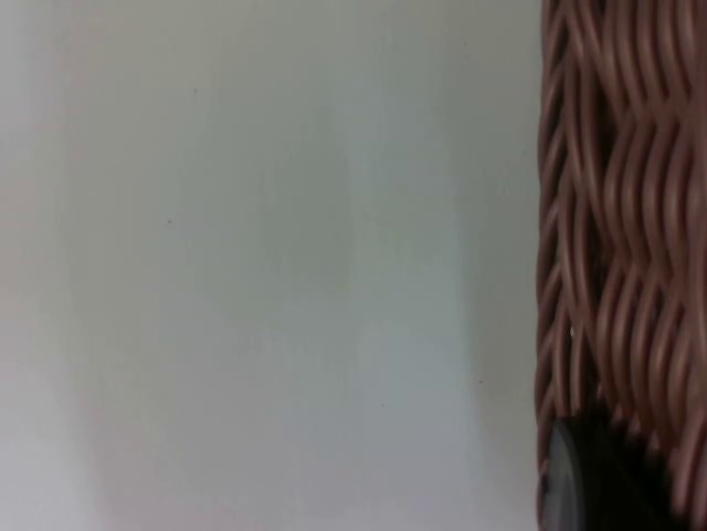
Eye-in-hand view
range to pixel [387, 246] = 24.8 cm.
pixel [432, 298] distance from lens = 25.7 cm.
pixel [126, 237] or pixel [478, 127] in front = Pixel [126, 237].
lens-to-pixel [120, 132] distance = 21.1 cm.
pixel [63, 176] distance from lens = 20.6 cm.
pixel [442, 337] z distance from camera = 25.9 cm.
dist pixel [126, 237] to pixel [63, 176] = 2.5 cm.
